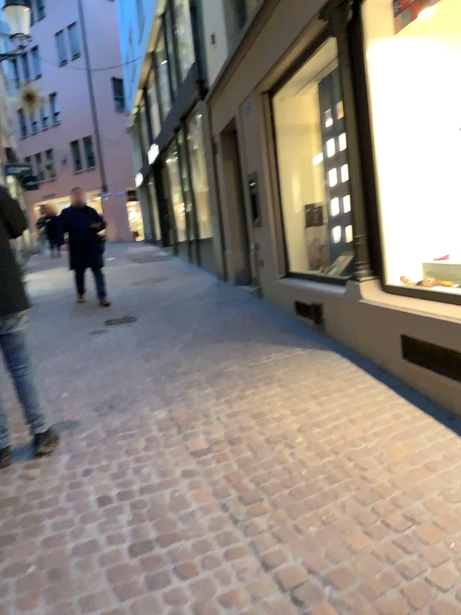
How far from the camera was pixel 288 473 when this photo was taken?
2.47 m

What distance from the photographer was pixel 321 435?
9.19ft

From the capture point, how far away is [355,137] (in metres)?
3.70

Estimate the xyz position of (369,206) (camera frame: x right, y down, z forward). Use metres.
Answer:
(1.02, -0.68, 3.71)

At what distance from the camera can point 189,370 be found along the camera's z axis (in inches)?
161

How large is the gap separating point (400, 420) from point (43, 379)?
111 inches

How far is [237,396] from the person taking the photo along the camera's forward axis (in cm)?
346

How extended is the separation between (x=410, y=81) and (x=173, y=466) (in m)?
3.04

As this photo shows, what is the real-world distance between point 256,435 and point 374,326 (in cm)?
124

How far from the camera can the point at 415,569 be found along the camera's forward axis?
1.77m

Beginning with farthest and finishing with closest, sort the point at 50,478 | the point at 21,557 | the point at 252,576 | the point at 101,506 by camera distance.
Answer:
the point at 50,478
the point at 101,506
the point at 21,557
the point at 252,576

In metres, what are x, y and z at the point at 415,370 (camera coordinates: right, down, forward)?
(1.14, 0.42, 3.13)

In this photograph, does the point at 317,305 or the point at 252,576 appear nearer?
the point at 252,576

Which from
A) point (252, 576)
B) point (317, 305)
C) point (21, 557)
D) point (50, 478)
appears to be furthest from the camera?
point (317, 305)

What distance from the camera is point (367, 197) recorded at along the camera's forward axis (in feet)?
12.2

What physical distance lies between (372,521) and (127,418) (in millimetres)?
1752

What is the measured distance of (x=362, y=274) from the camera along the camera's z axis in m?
3.94

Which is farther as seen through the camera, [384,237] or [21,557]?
[384,237]

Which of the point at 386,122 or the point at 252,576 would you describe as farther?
the point at 386,122

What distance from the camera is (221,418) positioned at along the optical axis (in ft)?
10.4

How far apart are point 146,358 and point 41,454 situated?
1.75m

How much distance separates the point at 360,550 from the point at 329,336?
271 cm

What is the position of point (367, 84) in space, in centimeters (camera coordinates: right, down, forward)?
(97, -152, 359)
